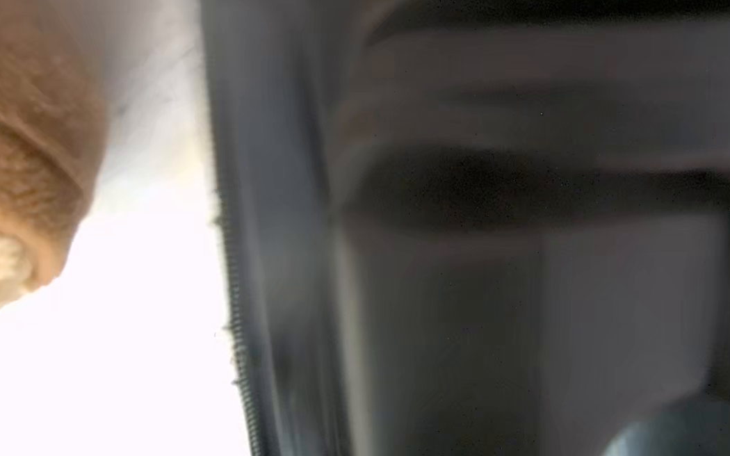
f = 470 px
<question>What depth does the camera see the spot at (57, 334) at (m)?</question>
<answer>0.21</answer>
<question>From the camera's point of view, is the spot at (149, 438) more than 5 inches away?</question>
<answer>Yep.</answer>
